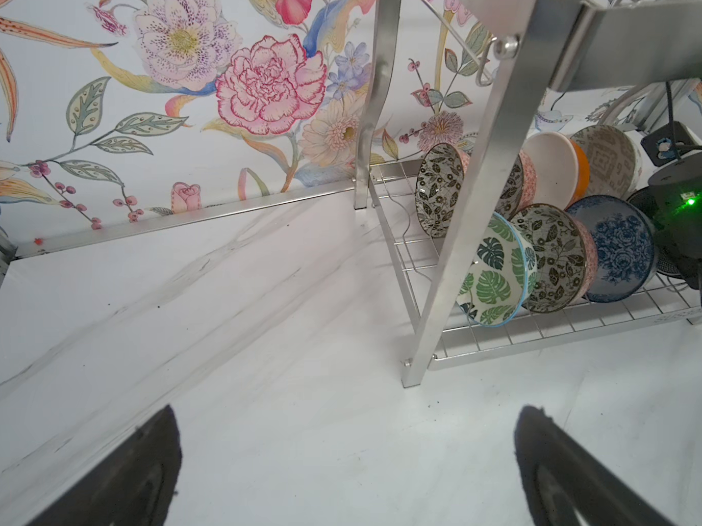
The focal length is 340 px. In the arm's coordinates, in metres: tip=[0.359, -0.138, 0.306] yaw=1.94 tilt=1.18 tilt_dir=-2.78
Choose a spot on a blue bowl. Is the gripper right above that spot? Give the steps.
Blue bowl: pixel (620, 227)
Where the gripper would land: (345, 514)
Offset right in the image ≈ 0.322 m
Offset up in the image ≈ 0.243 m
Image right, in the arm's axes = (cos(yaw), sin(yaw)) = (cos(1.94), sin(1.94)) = (-0.361, 0.933)
Image up, in the arm's axes = (-sin(yaw), cos(yaw)) = (-0.933, -0.361)
Move = offset right · image right + offset up · image up = 0.322 · (-0.361, 0.933) + 0.243 · (-0.933, -0.361) = (-0.343, 0.213) m
Target = tip + move = (0.359, -0.138) + (-0.343, 0.213) = (0.016, 0.075) m
Distance to move = √((-0.343)² + 0.213²) = 0.404 m
Lined up (within 0.02 m)? 0.404 ≥ 0.02, so no
